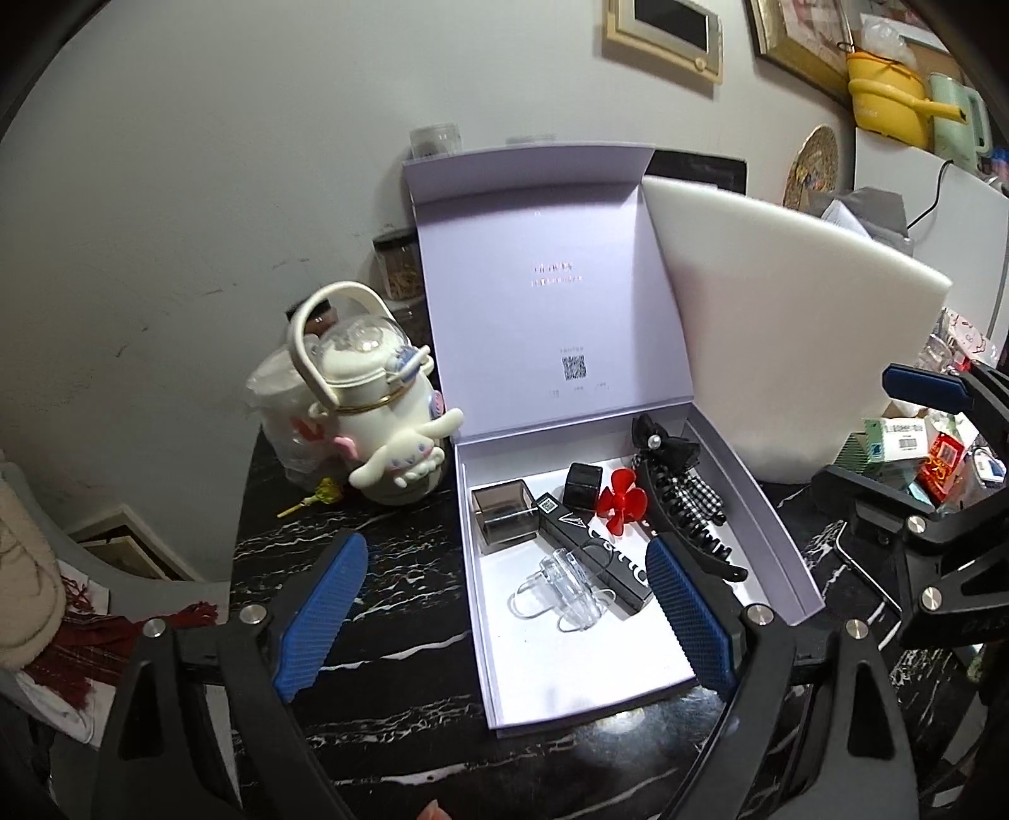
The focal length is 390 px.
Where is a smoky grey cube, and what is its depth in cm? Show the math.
Position in the image: (505, 518)
Edges: (497, 483), (513, 544)
Span in pixels = √((513 - 497)² + (544 - 483)²) = 63 px
Physical span ≈ 5.0 cm
Distance from the camera = focal length × physical span / span in pixels = 390 × 5.0 / 63 = 31.0 cm
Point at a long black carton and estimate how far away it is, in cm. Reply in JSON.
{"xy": [592, 549], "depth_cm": 26.4}
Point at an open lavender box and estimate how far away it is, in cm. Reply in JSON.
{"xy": [781, 530], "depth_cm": 21.8}
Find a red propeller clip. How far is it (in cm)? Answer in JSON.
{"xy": [620, 508], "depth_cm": 29.2}
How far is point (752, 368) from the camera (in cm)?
28.0
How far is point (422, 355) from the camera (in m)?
0.264
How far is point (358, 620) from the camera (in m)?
0.264
